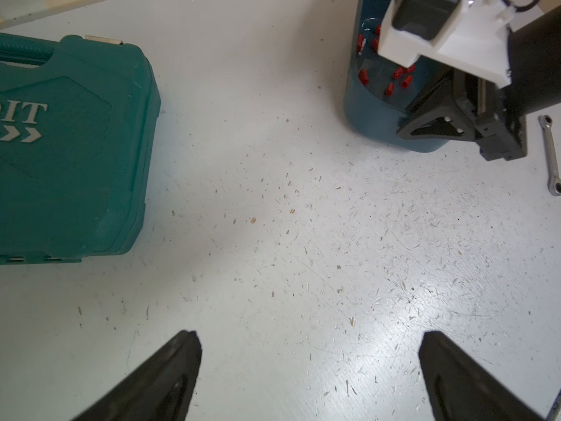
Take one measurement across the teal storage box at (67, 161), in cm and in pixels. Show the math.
True size ≈ 19.0 cm
Edge pixels: (67, 35), (67, 261)
Size in the image = 261 - 35 = 226 px
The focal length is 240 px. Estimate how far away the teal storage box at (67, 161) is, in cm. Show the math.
Distance from the camera = focal length * true size / size in the image = 240 * 19.0 / 226 = 20.2 cm
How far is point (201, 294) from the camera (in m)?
0.232
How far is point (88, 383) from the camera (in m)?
0.198
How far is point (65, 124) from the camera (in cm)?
19.5
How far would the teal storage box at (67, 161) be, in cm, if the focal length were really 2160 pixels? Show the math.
Distance from the camera = focal length * true size / size in the image = 2160 * 19.0 / 226 = 181.6 cm
